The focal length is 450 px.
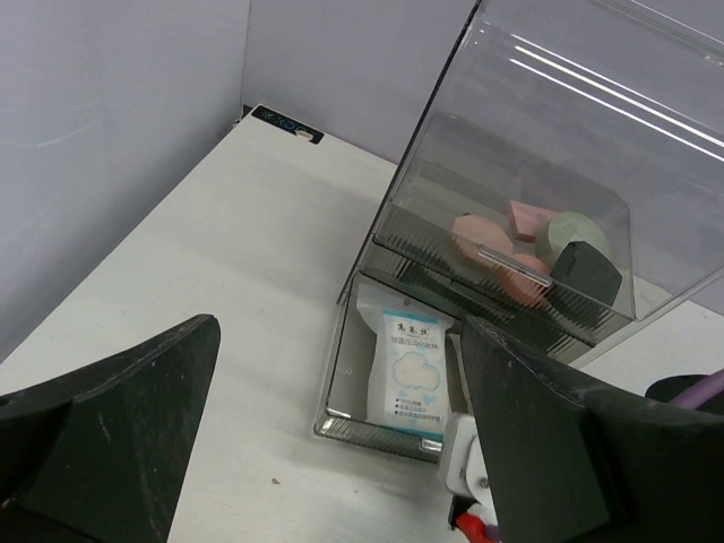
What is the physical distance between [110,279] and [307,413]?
238mm

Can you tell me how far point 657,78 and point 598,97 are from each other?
0.153ft

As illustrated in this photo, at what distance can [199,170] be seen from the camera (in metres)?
0.574

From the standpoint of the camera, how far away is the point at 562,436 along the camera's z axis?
0.251 ft

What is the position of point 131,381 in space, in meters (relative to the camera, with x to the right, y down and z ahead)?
(-0.047, 0.023, 0.094)

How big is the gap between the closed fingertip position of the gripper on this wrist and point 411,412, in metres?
0.272

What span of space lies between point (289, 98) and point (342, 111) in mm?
90

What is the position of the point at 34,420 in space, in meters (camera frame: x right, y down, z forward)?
(-0.048, 0.022, 0.066)

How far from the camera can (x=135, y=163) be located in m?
0.494

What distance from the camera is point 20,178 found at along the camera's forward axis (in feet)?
1.142

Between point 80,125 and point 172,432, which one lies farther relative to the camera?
point 80,125

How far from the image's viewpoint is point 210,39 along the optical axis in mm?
542

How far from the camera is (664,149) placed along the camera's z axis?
0.349 metres

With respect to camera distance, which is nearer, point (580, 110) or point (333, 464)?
point (580, 110)

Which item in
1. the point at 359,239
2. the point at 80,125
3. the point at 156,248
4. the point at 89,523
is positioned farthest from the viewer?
the point at 359,239

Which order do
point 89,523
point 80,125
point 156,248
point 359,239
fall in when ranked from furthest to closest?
point 359,239 > point 156,248 > point 80,125 > point 89,523

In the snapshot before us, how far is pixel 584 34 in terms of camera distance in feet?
1.067

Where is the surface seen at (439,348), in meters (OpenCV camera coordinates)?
(0.086, 0.074, 0.446)

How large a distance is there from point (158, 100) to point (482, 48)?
359 millimetres

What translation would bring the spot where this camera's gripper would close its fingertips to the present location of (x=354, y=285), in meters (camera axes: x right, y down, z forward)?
(0.007, -0.006, 0.332)

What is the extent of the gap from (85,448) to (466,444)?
0.202 m

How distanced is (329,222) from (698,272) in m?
0.389

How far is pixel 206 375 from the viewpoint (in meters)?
0.140

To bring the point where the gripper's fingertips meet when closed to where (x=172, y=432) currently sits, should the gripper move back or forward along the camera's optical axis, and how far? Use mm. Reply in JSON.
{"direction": "back", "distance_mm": 35}

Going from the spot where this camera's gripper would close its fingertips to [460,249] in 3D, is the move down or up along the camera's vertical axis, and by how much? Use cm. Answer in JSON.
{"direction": "up", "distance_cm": 4.0}

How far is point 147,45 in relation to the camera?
0.429 m

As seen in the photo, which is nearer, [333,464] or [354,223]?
[333,464]
